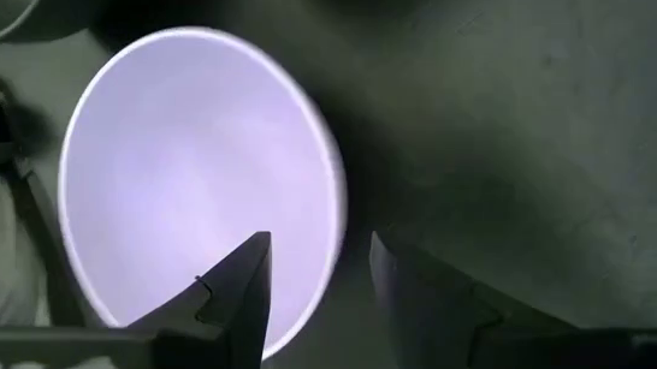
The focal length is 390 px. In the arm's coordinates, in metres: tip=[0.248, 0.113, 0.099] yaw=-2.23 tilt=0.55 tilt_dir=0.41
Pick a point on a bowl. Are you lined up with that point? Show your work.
Bowl: pixel (199, 190)
Going straight down, the gripper lands at: (400, 197)
Gap right in the picture ≈ -0.114 m
Gap up in the picture ≈ -0.001 m
Picture right, in the arm's axes = (cos(yaw), sin(yaw)) = (cos(-2.23), sin(-2.23)) = (-0.612, -0.790)
Picture up, in the arm's axes = (-sin(yaw), cos(yaw)) = (0.790, -0.612)
Move = gap right × picture right + gap up × picture up = -0.114 × (-0.612, -0.790) + (-0.001) × (0.790, -0.612) = (0.069, 0.091) m
New position = tip + move = (0.248, 0.113) + (0.069, 0.091) = (0.317, 0.204) m
Length of the move = √(0.069² + 0.091²) = 0.114 m
Lined up (within 0.02 m)? 0.114 ≥ 0.02, so no
